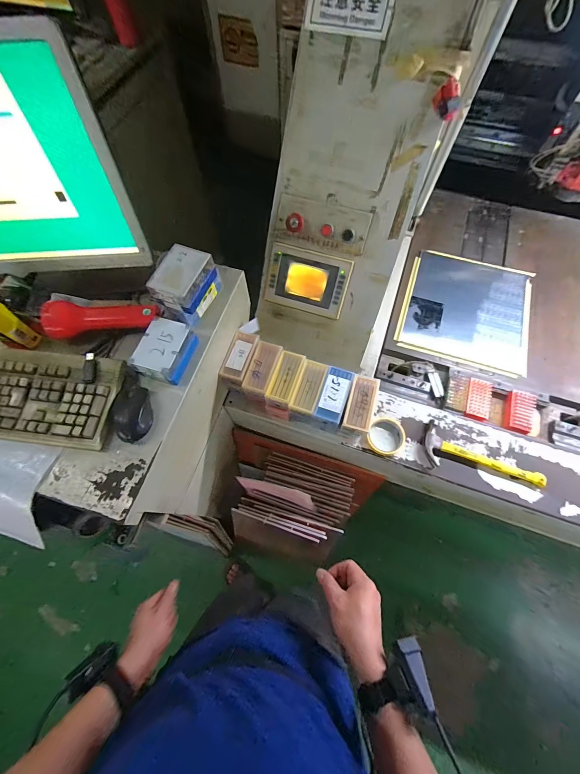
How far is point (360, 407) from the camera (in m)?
0.67
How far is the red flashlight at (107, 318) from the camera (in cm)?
61.3
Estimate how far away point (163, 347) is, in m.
0.57
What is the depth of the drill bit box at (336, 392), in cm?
69.3
